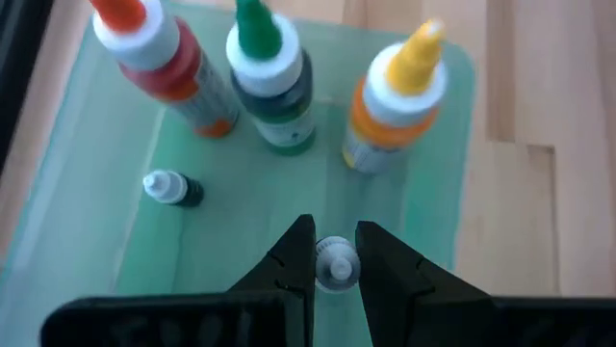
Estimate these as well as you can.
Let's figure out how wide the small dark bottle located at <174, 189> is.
About 0.7 in, judging by the image.
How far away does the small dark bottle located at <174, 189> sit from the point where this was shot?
Roughly 6.5 in from the viewpoint.
